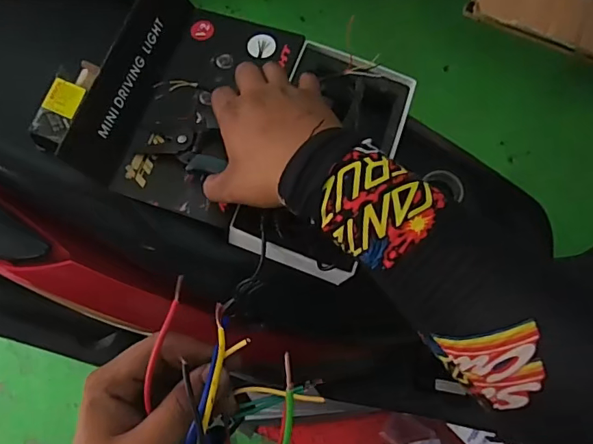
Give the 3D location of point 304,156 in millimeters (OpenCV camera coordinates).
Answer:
(4, -43, 332)

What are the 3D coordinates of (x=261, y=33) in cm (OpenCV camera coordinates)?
(-3.8, -19.1, 50.7)

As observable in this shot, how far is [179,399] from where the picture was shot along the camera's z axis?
248 mm

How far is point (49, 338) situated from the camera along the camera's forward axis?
2.714 feet

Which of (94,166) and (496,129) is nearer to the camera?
(94,166)

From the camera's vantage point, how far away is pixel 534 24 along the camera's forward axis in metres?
1.58

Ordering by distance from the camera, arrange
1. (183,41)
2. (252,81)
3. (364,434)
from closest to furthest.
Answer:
(252,81), (183,41), (364,434)

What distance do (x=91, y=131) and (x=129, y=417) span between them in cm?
28.0

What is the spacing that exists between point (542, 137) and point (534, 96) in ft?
0.45

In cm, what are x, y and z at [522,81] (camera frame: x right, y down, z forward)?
(73.9, -46.1, 173.7)

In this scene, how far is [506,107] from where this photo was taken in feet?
5.67

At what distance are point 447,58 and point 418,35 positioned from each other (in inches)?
5.51

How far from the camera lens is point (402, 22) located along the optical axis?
1.90m

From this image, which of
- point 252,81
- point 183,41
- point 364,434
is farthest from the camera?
point 364,434

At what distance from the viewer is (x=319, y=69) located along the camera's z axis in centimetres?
52.2

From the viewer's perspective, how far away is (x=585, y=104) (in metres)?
1.69

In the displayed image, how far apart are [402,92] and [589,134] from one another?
54.53 inches

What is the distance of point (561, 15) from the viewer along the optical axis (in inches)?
62.18

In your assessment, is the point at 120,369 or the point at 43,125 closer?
the point at 120,369

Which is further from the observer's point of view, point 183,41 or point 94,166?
point 183,41

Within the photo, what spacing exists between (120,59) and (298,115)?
0.20 meters

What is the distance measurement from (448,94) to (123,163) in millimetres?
1562

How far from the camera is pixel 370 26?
75.25 inches
